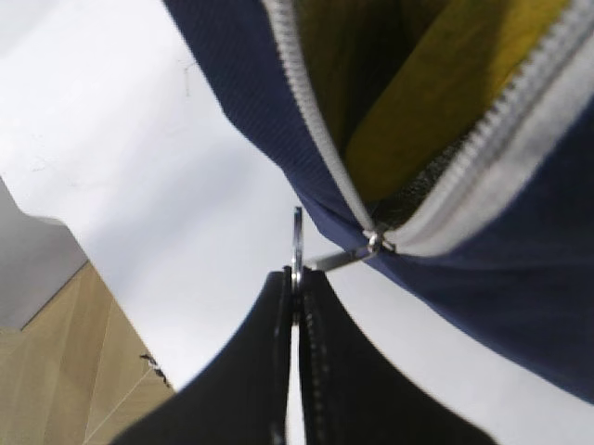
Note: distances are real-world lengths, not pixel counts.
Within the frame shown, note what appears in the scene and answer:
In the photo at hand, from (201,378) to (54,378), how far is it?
1.435m

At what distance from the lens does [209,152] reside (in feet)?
1.025

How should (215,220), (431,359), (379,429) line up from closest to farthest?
(379,429) < (431,359) < (215,220)

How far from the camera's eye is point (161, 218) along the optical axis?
0.304m

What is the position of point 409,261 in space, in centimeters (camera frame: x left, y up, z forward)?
(-3.3, -1.7, 13.4)

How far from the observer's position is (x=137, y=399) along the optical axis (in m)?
1.141

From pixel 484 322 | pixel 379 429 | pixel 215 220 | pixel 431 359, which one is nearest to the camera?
pixel 379 429

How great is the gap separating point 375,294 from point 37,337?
1.429 meters

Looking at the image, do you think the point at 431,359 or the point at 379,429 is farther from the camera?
the point at 431,359

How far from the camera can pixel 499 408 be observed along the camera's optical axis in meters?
0.186

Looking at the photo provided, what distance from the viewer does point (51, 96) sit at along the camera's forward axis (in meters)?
0.427

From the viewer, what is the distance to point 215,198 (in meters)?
0.293

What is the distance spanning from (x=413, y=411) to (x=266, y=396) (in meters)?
0.021

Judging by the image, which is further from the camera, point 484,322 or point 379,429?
point 484,322

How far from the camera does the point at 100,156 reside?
358 mm

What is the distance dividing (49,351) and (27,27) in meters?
1.091

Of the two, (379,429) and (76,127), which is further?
(76,127)

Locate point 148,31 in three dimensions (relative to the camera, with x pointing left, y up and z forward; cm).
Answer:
(13.2, 15.3, 40.4)

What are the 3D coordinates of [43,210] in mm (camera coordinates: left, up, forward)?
(199, -4, 357)

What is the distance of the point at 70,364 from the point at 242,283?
1.237 m

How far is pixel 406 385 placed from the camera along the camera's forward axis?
0.229 ft

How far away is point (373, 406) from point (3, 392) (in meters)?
1.591

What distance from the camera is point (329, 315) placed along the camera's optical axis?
9.2 centimetres
